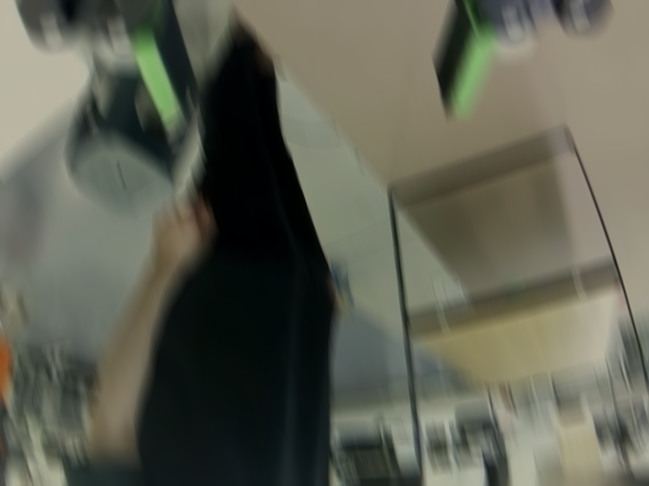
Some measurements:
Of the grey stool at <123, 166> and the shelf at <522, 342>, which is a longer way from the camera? grey stool
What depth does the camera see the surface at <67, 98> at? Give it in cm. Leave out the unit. 37.1
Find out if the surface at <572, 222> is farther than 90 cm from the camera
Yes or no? No
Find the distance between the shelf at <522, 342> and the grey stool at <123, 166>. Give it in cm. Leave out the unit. 99.4
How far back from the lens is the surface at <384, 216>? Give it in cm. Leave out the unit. 211.7
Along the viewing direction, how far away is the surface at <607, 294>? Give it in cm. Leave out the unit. 37.9
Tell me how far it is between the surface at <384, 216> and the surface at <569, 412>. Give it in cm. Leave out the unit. 128.8
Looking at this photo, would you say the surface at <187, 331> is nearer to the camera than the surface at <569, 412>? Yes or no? Yes
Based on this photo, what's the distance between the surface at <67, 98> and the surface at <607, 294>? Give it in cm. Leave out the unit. 52.8
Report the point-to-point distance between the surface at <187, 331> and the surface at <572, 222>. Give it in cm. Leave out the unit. 52.8
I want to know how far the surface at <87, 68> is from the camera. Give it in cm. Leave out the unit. 34.5
